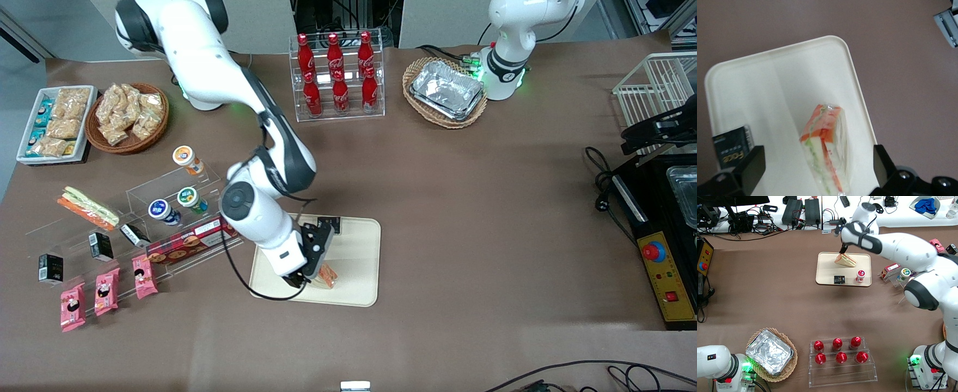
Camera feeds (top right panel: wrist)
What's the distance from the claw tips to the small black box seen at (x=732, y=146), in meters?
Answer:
Around 0.207 m to the small black box seen at (x=732, y=146).
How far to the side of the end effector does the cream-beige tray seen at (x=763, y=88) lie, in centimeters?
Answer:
About 11.7 cm to the left.
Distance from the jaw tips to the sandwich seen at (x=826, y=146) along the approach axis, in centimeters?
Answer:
Around 6.1 cm forward.
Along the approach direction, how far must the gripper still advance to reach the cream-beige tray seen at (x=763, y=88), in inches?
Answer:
Approximately 7.3 in.
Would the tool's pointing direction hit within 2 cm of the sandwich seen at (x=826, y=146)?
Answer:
no
